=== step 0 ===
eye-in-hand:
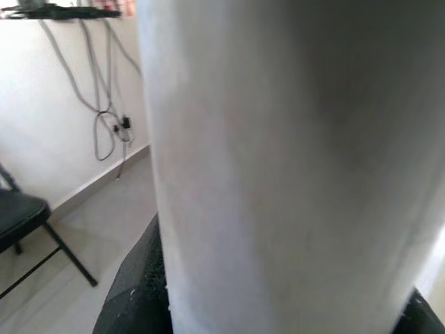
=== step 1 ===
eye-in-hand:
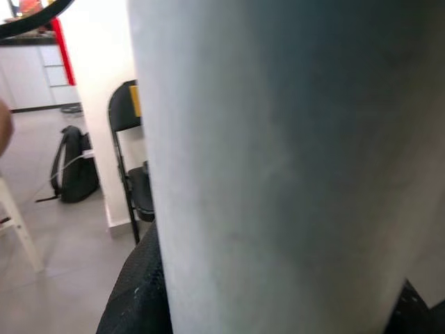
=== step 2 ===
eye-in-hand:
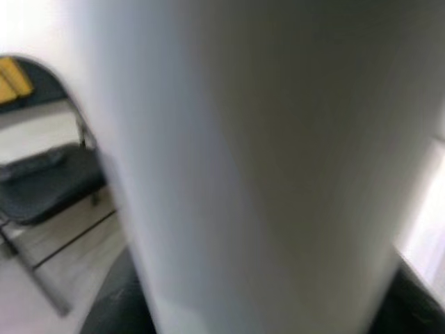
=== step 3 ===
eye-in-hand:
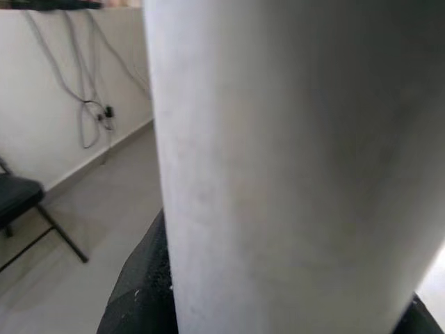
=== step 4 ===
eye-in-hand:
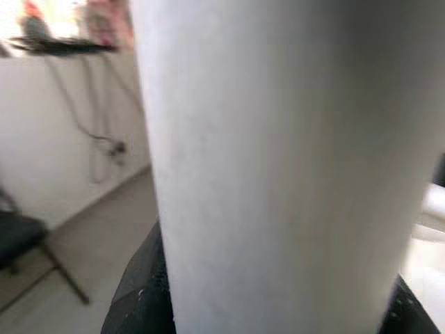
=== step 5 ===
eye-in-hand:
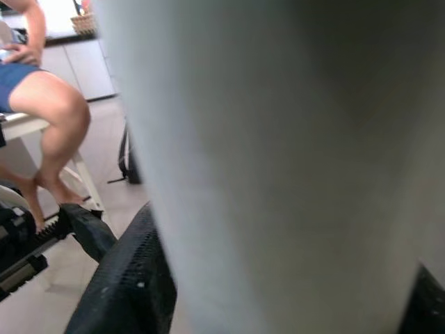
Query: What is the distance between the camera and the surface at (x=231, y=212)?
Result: 5.7 centimeters
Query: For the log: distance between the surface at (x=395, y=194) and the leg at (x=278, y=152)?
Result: 2.7 centimeters
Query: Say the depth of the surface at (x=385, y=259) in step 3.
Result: 5.8 centimeters
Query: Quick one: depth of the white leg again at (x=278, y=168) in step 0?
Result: 5.9 centimeters
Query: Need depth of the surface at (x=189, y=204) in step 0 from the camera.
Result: 6.2 centimeters
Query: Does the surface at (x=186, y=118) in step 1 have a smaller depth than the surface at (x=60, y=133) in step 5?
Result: yes
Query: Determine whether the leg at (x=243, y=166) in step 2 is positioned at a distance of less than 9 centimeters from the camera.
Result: yes
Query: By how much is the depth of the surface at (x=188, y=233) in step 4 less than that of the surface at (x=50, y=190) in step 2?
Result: 75.2 centimeters
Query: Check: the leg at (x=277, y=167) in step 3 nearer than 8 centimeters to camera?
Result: yes
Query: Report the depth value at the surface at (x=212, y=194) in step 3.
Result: 6.0 centimeters
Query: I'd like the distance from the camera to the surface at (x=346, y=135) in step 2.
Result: 6.8 centimeters
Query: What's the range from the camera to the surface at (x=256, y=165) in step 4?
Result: 5.1 centimeters
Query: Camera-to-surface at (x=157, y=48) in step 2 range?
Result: 7.1 centimeters
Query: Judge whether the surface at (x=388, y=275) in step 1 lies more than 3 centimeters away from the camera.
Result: yes
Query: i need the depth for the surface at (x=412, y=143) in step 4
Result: 5.1 centimeters
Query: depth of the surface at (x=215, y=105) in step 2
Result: 6.7 centimeters
